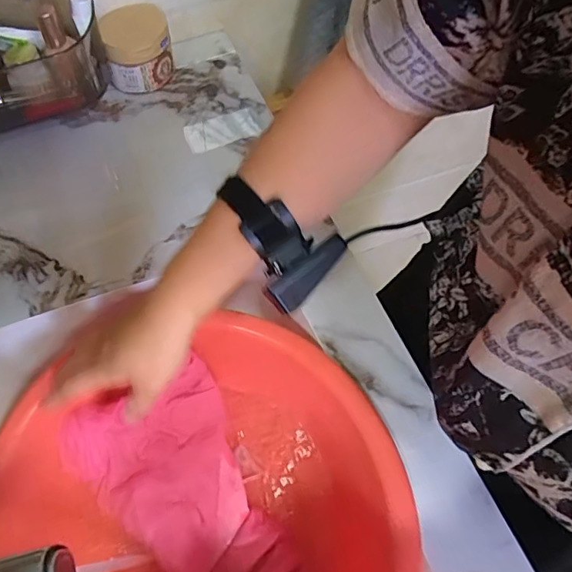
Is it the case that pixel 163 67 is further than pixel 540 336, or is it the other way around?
pixel 163 67

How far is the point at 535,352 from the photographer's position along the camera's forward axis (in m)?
0.296

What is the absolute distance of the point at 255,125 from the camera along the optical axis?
641 mm

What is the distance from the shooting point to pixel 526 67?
10.39 inches

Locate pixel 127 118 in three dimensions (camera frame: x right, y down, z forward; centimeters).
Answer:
(-22.5, -23.2, 63.7)

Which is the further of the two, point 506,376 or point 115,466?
point 115,466

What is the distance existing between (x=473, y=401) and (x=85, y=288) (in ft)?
1.243

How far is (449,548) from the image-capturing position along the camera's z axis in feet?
1.378

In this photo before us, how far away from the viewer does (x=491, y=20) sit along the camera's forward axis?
0.259 m

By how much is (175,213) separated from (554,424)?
0.521 meters

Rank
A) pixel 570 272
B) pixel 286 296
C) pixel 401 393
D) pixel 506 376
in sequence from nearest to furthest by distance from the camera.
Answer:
pixel 570 272, pixel 506 376, pixel 286 296, pixel 401 393

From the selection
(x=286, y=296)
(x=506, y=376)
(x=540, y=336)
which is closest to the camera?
(x=540, y=336)

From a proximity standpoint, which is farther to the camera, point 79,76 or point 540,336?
point 79,76

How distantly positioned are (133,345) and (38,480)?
20.6cm

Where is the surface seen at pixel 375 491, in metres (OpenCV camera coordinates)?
(0.066, 0.172, 0.440)

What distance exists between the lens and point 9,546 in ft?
1.297

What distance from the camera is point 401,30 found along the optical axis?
0.290 metres

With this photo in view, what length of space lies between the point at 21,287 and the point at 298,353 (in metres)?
0.311

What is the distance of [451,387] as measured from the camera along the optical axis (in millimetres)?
346

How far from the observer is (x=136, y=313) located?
36.8cm

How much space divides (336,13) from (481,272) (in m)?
0.544

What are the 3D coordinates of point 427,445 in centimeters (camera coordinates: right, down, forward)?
(11.0, 13.4, 45.1)

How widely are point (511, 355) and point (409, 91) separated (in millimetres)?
166
